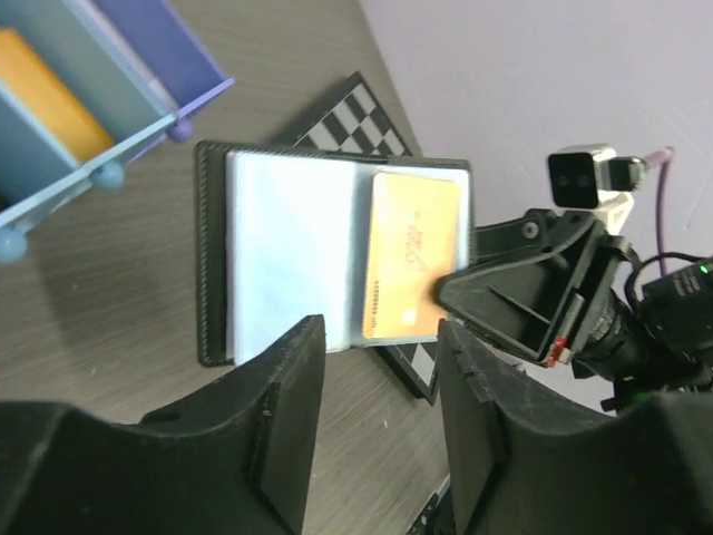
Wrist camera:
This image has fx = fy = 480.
The forward offset of the orange-gold credit card located at [416, 201] from the gripper's fingertips along the gripper's axis is 0.11m.
The left/right gap between the gripper fingers and the orange-gold credit card located at [416, 201] measures 0.02m right.
